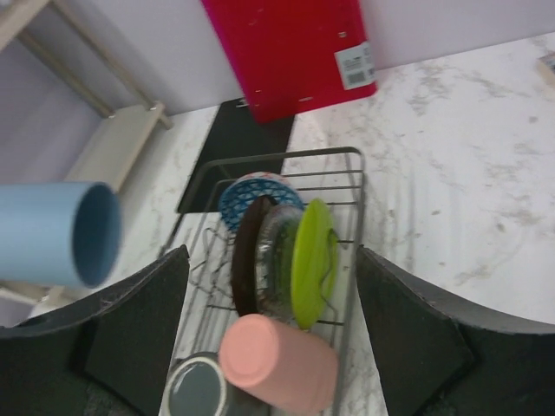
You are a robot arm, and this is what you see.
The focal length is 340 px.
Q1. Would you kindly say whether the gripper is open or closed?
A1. It is open.

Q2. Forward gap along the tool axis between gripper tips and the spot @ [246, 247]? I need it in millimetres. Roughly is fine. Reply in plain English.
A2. About 120 mm along the axis.

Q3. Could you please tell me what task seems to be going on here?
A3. The robot seems to be loading or unloading dishes at a drying rack.

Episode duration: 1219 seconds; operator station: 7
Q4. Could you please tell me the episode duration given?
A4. 1219 seconds

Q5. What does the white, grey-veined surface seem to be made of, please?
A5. Marble or a marble-look material

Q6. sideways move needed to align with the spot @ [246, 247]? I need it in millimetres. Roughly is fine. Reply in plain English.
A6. My estimate is 28 mm left.

